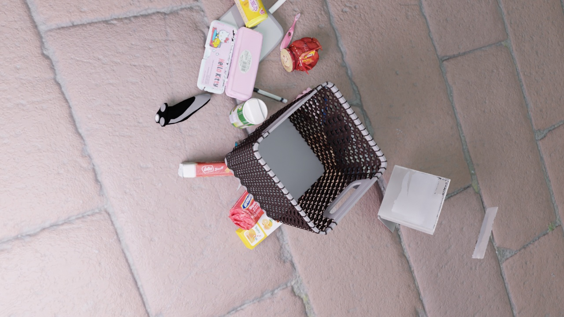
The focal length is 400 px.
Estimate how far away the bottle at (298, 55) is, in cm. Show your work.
Edge pixels: (280, 55), (319, 55)
Actual span: about 11.3 cm
Span in pixels = 319 - 280 = 39 px
Depth = focal length * actual span / span in pixels = 400 * 11.3 / 39 = 115.9 cm
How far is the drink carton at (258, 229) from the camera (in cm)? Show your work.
Edge pixels: (245, 246), (275, 220)
Actual span: about 11.0 cm
Span in pixels = sqrt((275 - 245)^2 + (246 - 220)^2) = 40 px
Depth = focal length * actual span / span in pixels = 400 * 11.0 / 40 = 110.0 cm
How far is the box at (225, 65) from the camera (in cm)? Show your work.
Edge pixels: (244, 26), (227, 96)
Actual span: about 19.3 cm
Span in pixels = sqrt((244 - 227)^2 + (96 - 26)^2) = 72 px
Depth = focal length * actual span / span in pixels = 400 * 19.3 / 72 = 107.2 cm
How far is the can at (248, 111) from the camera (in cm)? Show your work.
Edge pixels: (229, 113), (267, 113)
Actual span: about 10.1 cm
Span in pixels = 267 - 229 = 38 px
Depth = focal length * actual span / span in pixels = 400 * 10.1 / 38 = 106.3 cm
